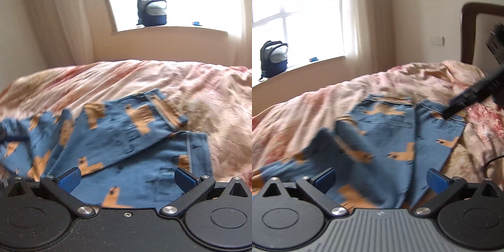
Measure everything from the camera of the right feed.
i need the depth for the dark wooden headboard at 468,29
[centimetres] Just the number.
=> 72.6
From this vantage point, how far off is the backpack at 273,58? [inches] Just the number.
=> 45.3
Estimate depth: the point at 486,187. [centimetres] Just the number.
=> 6.9
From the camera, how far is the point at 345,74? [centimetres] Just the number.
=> 163.5
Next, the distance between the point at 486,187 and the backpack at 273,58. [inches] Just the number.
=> 71.7
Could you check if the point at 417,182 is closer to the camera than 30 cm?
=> Yes
